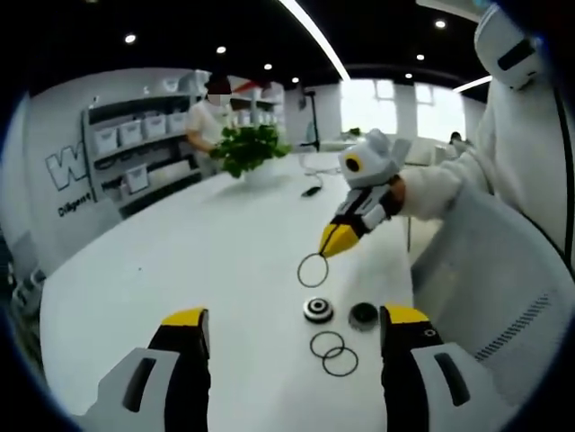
Depth to pixel (205, 300), please.
A) 0.58 metres
B) 0.29 metres
B
Does pixel (344, 314) sit beyond the 0.42 metres mark from the camera?
A) No
B) Yes
A
Checking: how far is pixel (375, 87) from my camera right now?
A) 3.84 metres
B) 8.08 metres
A
